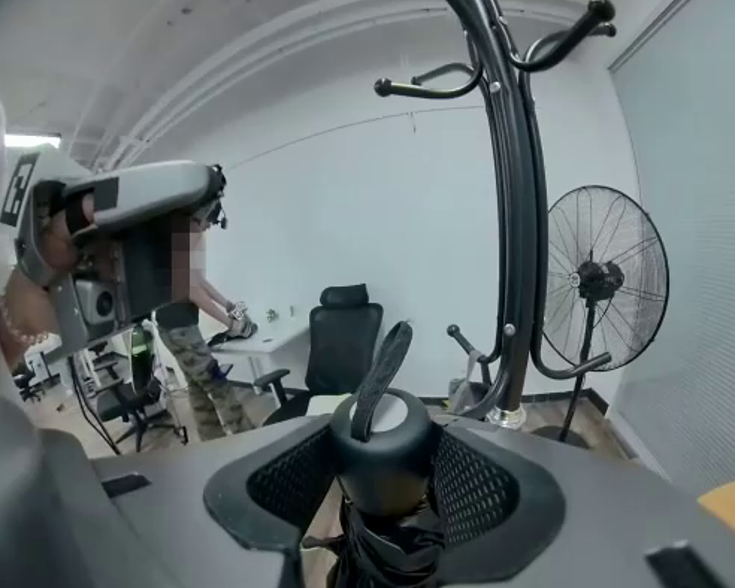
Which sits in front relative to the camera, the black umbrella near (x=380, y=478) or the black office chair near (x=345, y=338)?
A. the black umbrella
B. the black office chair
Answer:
A
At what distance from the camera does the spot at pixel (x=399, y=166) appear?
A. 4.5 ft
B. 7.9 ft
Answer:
A
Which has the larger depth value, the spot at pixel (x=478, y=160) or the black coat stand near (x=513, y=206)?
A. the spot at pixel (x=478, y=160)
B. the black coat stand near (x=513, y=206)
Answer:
A
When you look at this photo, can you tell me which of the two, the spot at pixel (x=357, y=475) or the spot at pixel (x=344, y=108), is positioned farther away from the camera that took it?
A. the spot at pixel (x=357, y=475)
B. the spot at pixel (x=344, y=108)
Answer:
B
